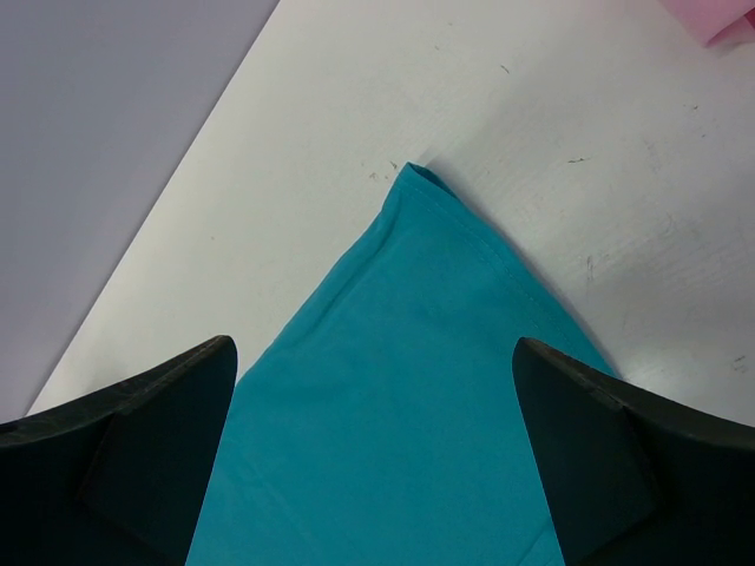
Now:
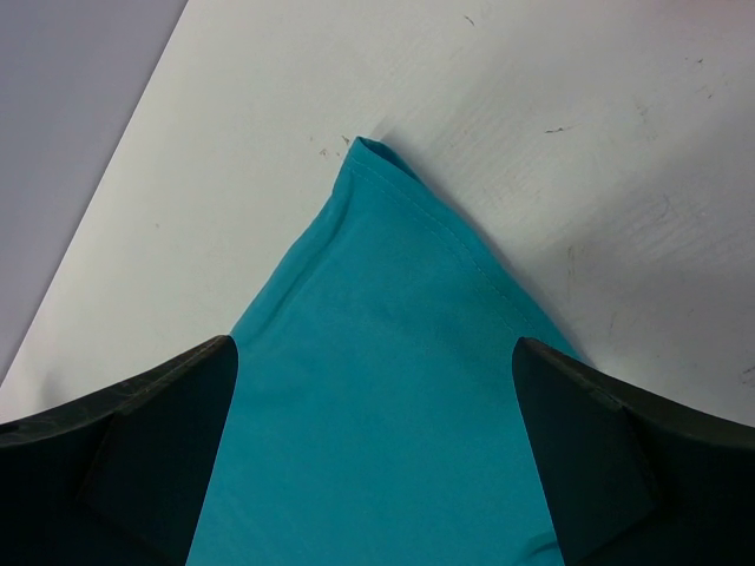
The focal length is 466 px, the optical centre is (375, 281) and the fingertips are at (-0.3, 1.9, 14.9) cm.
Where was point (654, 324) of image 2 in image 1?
[660, 322]
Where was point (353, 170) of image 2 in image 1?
[402, 190]
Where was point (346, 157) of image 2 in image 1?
[396, 179]
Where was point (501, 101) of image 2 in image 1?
[531, 136]
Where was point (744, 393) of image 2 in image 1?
[737, 379]
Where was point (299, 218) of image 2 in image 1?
[349, 232]
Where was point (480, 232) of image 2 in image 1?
[512, 245]
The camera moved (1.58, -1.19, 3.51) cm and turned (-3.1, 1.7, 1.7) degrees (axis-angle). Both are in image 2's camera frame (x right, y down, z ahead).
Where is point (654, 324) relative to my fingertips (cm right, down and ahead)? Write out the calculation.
Same point in image 1: (660, 322)
Lens distortion: small
With the camera's turn undone = (660, 322) rotated by (3.1, -1.7, -1.7) degrees = (641, 288)
Disparity in y = 288 - 324 = -36 px
Pixels from centre = 288 - 281 = 7 px
Depth = (focal length · move down - pixels from centre · move ahead) / disparity = (466 · (-1.19) - 7 · 3.51) / (-36) = (-554.54 - 24.57) / (-36) = -579.11 / (-36) = 16.1 cm
Right of the camera ≈ 9.8 cm
Down from the camera ≈ 1.5 cm
From the fingertips = (right, down, depth) - fingertips = (9.8, 1.5, 16.1) - (-0.3, 1.9, 14.9) = (10.1, -0.4, 1.2) cm
Would the fingertips close on that exact spot? no
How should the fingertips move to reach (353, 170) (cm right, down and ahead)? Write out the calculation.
Same point in image 1: (402, 190)
Lens distortion: small
With the camera's turn undone = (402, 190) rotated by (3.1, -1.7, -1.7) degrees = (385, 163)
Disparity in x = 385 - 353 = 32 px
Pixels from centre = 385 - 375 = 10 px
Depth = (focal length · move right - pixels from centre · move ahead) / disparity = (466 · 1.58 - 10 · 3.51) / 32 = (736.28 - 35.1) / 32 = 701.18 / 32 = 21.9 cm
Right of the camera = (x - centre x) · depth / focal length = (353 - 375) · 21.9 / 466 = -1.0 cm
Down from the camera = (y - centre y) · depth / focal length = (170 - 281) · 21.9 / 466 = -5.2 cm
From the fingertips = (right, down, depth) - fingertips = (-1.0, -5.2, 21.9) - (-0.3, 1.9, 14.9) = (-0.7, -7.1, 7.0) cm
Would the fingertips close on that exact spot? no
